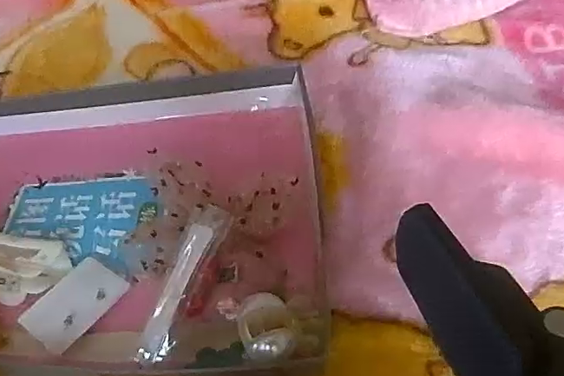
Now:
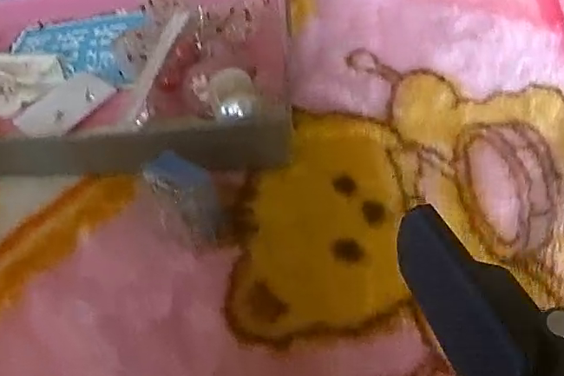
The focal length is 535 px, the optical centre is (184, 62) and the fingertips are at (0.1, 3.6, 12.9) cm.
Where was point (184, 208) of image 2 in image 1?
out of view
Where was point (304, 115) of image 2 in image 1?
[339, 318]
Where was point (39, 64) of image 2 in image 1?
[44, 253]
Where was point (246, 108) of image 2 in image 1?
[281, 345]
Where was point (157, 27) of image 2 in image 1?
[174, 225]
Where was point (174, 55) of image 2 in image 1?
[199, 278]
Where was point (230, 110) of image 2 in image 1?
[262, 347]
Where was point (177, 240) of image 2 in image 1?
out of view
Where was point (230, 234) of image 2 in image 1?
out of view
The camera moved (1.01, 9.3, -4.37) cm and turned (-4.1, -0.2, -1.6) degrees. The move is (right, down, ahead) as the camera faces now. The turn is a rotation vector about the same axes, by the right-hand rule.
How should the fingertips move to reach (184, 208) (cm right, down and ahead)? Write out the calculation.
Same point in image 1: out of view, so can't triangulate
Depth ~ 24.1 cm
Right of the camera ~ 0.0 cm
Down from the camera ~ 6.8 cm
From the fingertips = (right, down, depth) - fingertips = (0.0, 6.8, 24.1) - (0.1, 3.6, 12.9) = (-0.1, 3.2, 11.2) cm
Would closing now pinch that exact spot? no
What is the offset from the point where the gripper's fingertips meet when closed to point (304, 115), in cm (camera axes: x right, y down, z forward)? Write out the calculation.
Same point in image 1: (339, 318)
Lens distortion: too large to triangulate
Depth ~ 31.0 cm
Right of the camera = (x - centre x) * depth / focal length = (304 - 184) * 31.0 / 535 = 7.0 cm
Down from the camera = (y - centre y) * depth / focal length = (115 - 62) * 31.0 / 535 = 3.1 cm
From the fingertips = (right, down, depth) - fingertips = (7.0, 3.1, 31.0) - (0.1, 3.6, 12.9) = (6.9, -0.5, 18.1) cm
Would closing now pinch that exact spot? no
